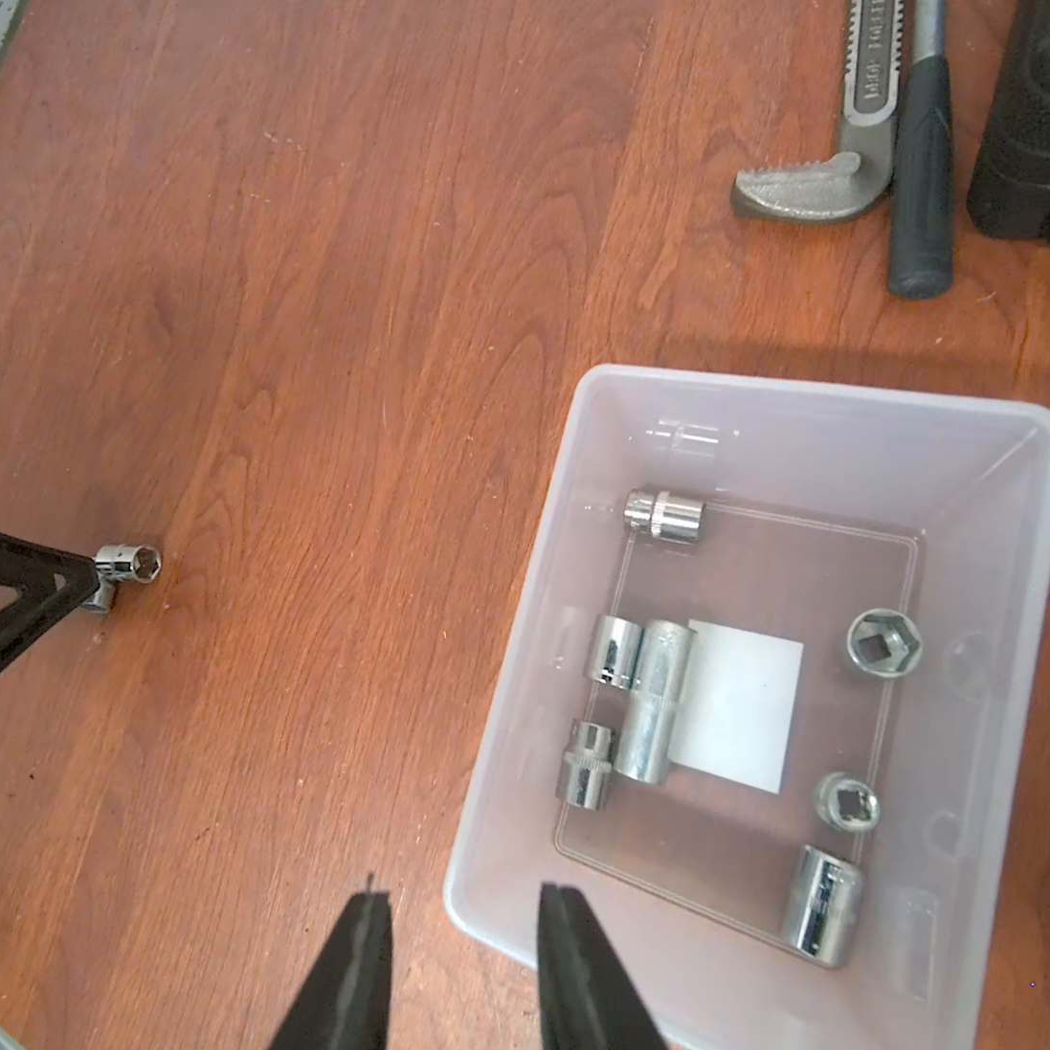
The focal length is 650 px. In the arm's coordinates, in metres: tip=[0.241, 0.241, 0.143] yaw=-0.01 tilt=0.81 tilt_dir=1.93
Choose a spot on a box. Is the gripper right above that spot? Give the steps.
Box: at (515, 757)
Spot straight below the gripper: (613, 837)
Gap right in the picture ≈ -0.018 m
Gap up in the picture ≈ 0.024 m
Picture right, in the arm's axes = (cos(yaw), sin(yaw)) = (cos(-0.01), sin(-0.01)) = (1.000, -0.010)
Picture up, in the arm's axes = (-sin(yaw), cos(yaw)) = (0.010, 1.000)
Move = gap right × picture right + gap up × picture up = -0.018 × (1.000, -0.010) + 0.024 × (0.010, 1.000) = (-0.018, 0.024) m
Goal = tip + move = (0.241, 0.241) + (-0.018, 0.024) = (0.223, 0.265) m
Length of the move = √((-0.018)² + 0.024²) = 0.030 m
Lined up (within 0.02 m)? 0.030 ≥ 0.02, so no
